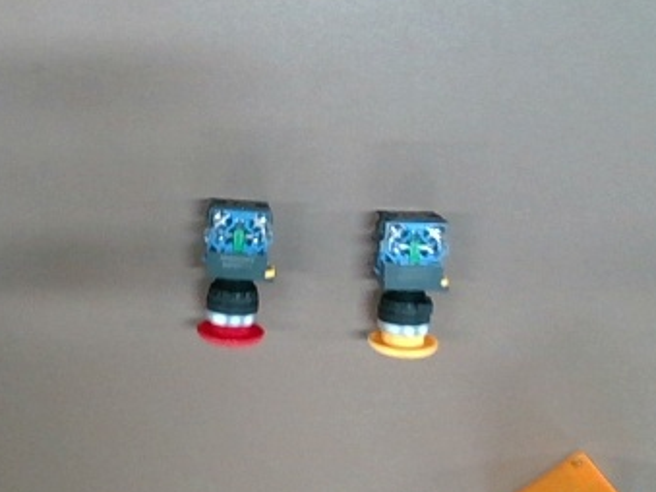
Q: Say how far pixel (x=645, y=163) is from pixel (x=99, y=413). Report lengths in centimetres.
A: About 34.6 cm
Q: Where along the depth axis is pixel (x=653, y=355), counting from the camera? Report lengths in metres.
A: About 0.479 m
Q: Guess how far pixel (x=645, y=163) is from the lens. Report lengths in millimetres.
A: About 442 mm
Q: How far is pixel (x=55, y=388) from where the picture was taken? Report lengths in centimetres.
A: About 43.4 cm
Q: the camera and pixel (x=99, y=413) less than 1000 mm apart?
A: Yes
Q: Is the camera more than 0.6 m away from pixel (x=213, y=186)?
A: No
